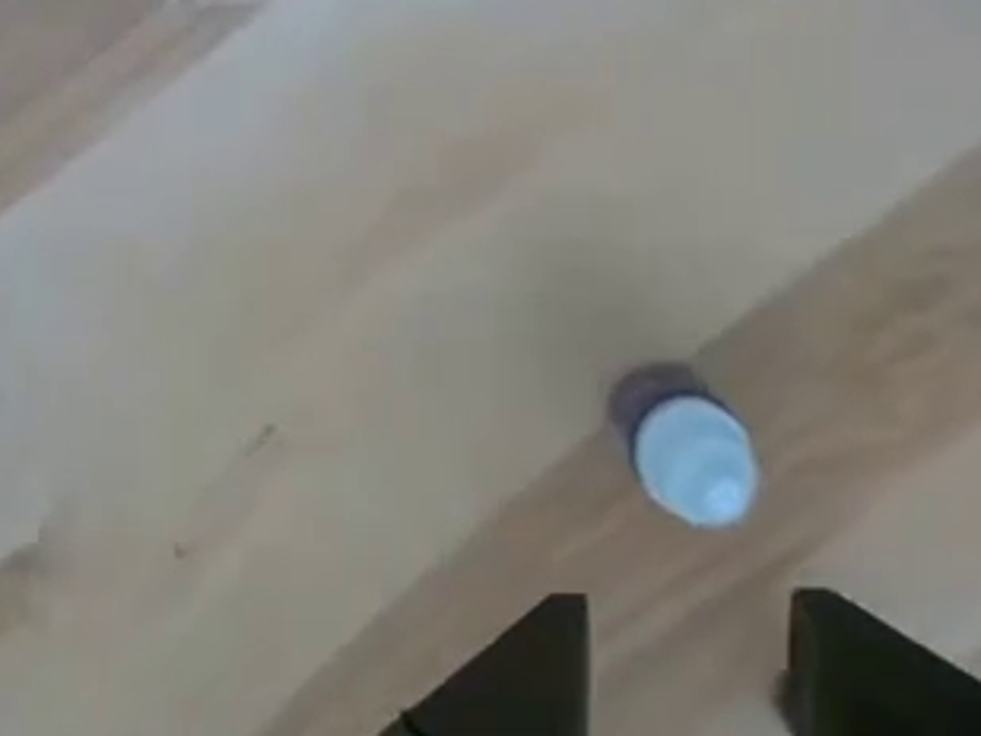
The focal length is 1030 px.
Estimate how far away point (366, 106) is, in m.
0.164
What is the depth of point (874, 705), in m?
0.079
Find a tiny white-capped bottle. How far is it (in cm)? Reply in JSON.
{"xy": [684, 433], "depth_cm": 15.6}
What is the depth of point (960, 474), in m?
0.202
